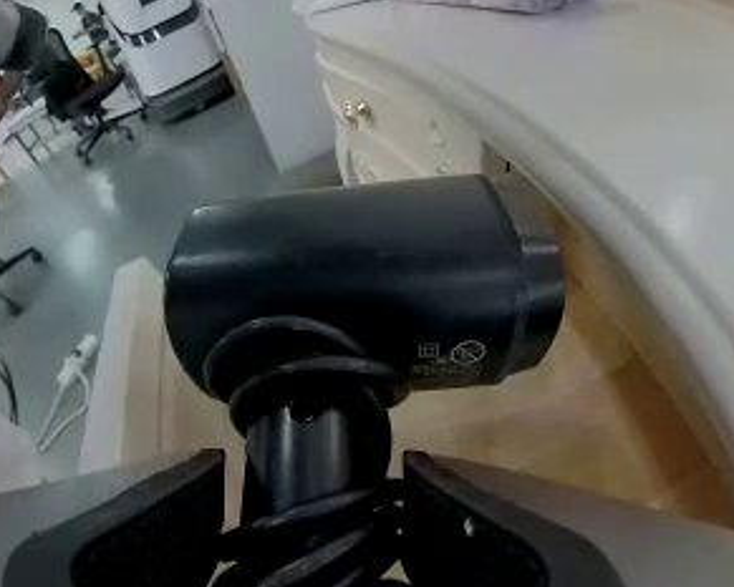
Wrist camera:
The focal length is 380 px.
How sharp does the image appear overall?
The image is somewhat soft and lacks fine detail, particularly in the background.
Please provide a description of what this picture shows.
A gripper holds a black hair dryer with its cord wrapped around the handle above an open drawer with a wooden interior, beside a cream-coloured piece of furniture in a room with a grey floor.
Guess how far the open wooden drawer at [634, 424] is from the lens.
roughly 19.4 cm
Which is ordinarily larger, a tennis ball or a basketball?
A basketball is ordinarily larger than a tennis ball.
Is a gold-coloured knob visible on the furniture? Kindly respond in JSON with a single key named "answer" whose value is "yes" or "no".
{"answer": "yes"}
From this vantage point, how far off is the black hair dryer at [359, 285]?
roughly 10.5 cm
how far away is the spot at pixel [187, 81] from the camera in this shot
roughly 201.3 cm
